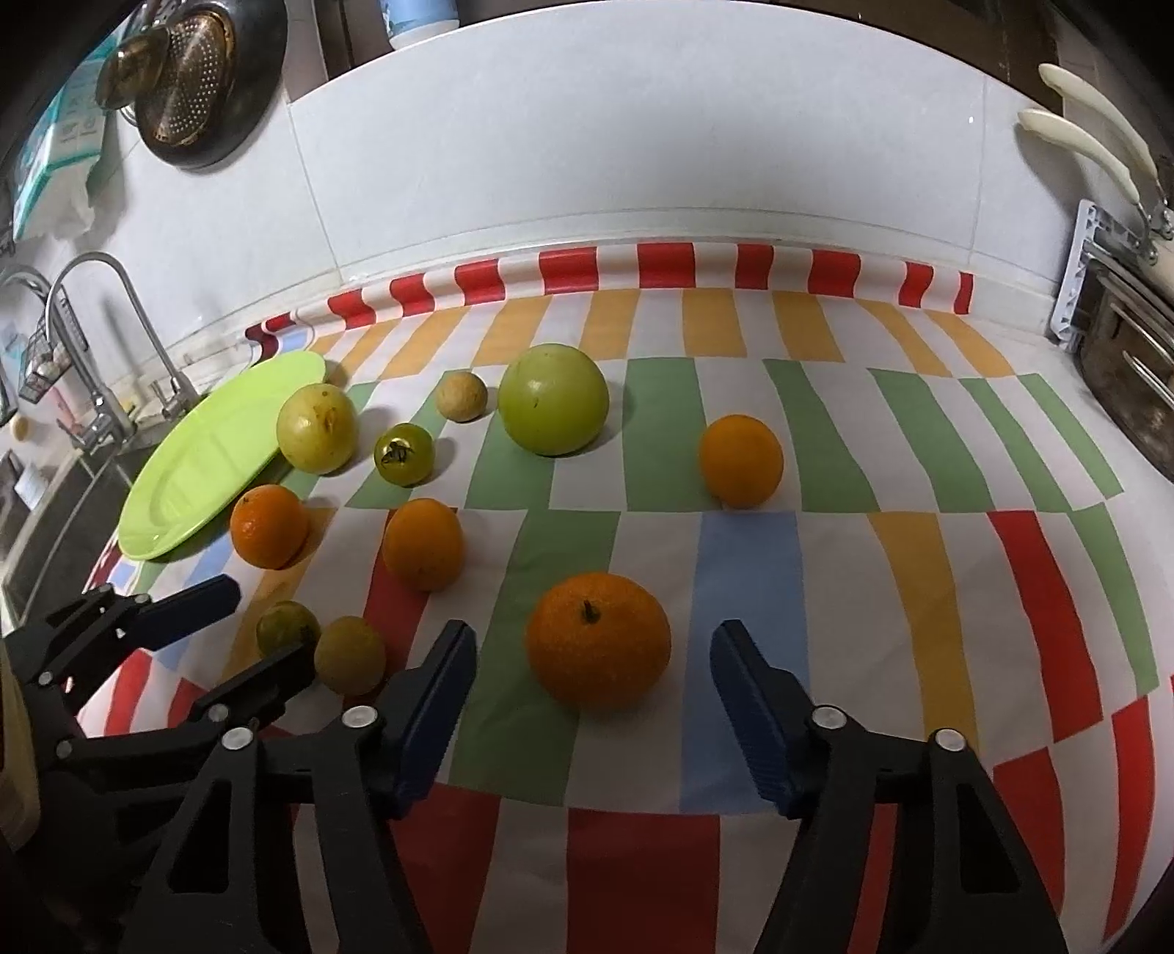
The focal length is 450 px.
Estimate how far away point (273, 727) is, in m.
0.13
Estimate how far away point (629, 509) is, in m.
0.18
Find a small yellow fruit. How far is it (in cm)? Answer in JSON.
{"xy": [462, 395], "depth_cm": 22.1}
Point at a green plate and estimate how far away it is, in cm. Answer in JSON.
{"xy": [226, 442], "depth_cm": 26.8}
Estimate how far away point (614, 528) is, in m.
0.17
